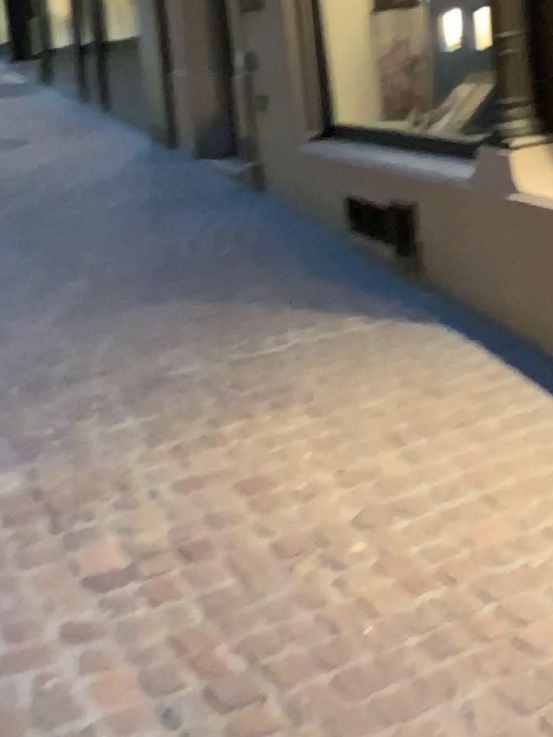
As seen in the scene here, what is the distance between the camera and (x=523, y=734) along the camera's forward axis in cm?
222

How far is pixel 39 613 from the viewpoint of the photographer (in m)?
2.69

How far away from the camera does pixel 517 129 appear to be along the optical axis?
12.9 ft

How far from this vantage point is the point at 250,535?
2971mm

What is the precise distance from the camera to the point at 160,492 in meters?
3.21

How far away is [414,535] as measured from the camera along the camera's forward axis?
2.90 meters

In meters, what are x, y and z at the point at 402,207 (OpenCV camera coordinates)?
(0.47, -0.59, 4.78)

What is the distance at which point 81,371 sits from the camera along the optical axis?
13.4 feet

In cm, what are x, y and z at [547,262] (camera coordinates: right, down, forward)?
(75, -30, 364)

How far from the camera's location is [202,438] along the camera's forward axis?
11.5 feet

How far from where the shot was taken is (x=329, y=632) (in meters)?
2.57

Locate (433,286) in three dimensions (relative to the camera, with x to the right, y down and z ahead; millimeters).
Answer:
(545, -287, 4562)
